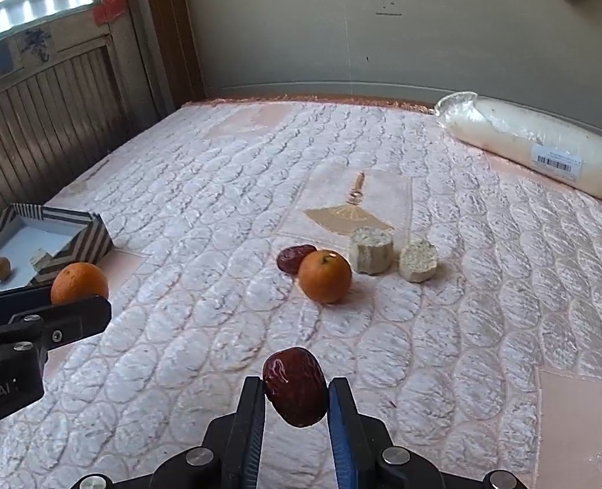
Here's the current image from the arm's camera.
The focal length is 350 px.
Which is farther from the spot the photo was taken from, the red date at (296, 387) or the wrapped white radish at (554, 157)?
The wrapped white radish, it's more distant.
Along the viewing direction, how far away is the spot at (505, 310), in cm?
The camera is 20.1 cm from the spot at (505, 310).
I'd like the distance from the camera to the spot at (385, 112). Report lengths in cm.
It's roughly 50.3 cm from the lens.
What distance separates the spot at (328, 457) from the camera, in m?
0.141 m, roughly.
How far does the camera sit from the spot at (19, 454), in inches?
Maybe 5.4 in.
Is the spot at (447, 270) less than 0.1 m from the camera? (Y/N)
N
